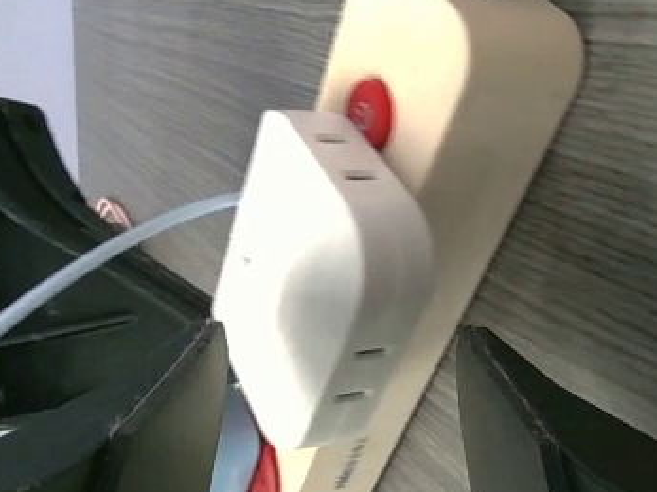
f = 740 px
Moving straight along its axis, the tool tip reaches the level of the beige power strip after 2.5 centimetres.
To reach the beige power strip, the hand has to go right.
